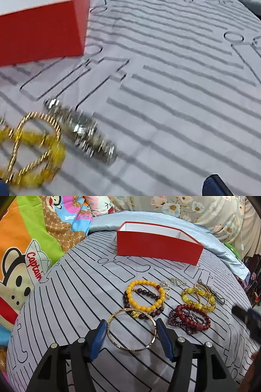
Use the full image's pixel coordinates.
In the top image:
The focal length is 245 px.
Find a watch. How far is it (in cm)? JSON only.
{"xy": [83, 133], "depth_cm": 18.8}
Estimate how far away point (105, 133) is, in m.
0.190
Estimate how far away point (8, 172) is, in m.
0.170
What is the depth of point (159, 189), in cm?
15.2
